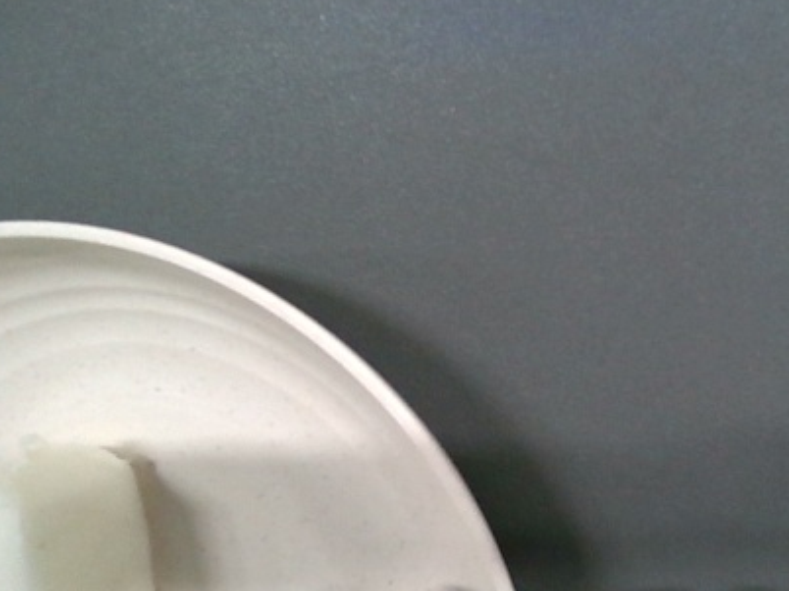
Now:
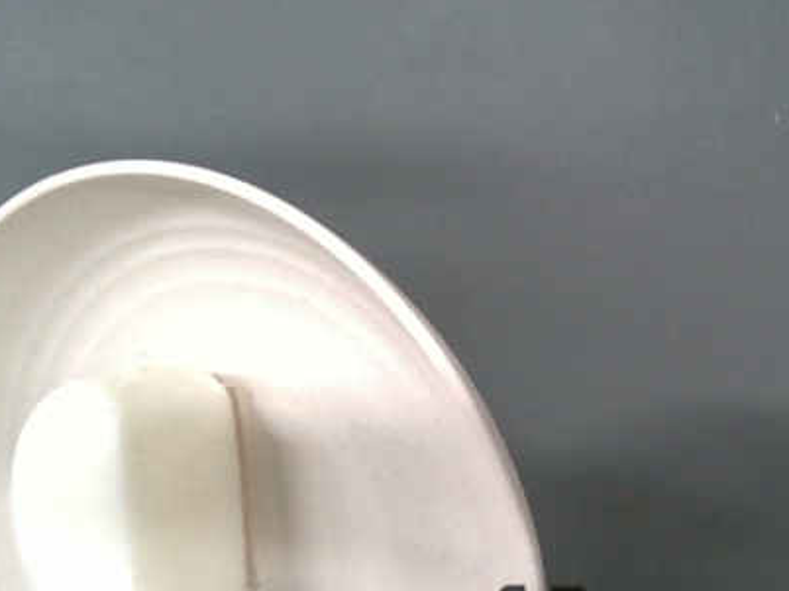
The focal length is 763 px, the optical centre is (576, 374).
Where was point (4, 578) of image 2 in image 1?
out of view
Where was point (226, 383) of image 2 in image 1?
moved
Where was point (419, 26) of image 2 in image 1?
out of view
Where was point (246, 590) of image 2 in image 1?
moved
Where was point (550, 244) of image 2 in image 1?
[94, 70]
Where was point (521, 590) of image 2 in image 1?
on the gripper
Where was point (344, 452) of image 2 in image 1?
moved
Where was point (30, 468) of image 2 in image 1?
out of view
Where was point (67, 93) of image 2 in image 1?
out of view
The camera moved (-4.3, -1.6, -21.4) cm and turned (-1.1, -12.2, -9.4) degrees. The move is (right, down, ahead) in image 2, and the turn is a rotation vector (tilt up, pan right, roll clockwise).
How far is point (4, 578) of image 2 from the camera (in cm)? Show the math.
Same point in image 1: out of view, so can't triangulate
Estimated depth ≈ 20.3 cm
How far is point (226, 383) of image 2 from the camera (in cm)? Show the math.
Same point in image 1: it moved, so can't triangulate
Estimated depth ≈ 17.9 cm
